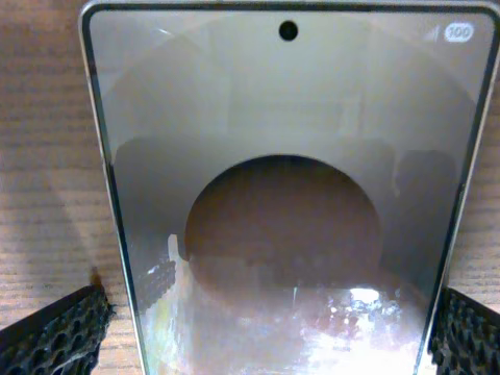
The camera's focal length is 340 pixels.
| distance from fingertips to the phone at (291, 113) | 2.2 inches |
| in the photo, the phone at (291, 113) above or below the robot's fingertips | above |
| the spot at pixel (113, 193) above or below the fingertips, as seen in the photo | above |
